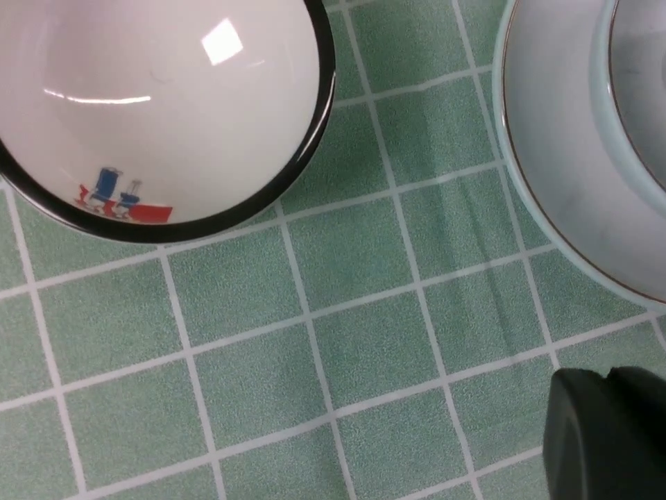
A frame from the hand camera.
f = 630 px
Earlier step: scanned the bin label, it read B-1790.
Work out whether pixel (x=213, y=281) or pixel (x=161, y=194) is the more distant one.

Pixel (x=213, y=281)

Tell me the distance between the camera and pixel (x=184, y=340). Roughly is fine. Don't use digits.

Twenty-four centimetres

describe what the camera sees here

A black-rimmed white bowl and some pale round dishware sit on a green cloth with white grid lines, with a dark gripper part at the lower right.

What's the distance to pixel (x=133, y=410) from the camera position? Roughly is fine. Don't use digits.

Twenty-four centimetres

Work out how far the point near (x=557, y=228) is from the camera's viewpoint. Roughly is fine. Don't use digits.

Twenty-four centimetres

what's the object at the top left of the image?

It's a white bowl with a black rim and a small red and blue picture inside.

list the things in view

bowl, round pale dishware, checked cloth, dark gripper tip

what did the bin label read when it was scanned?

The bin label read B-1790.

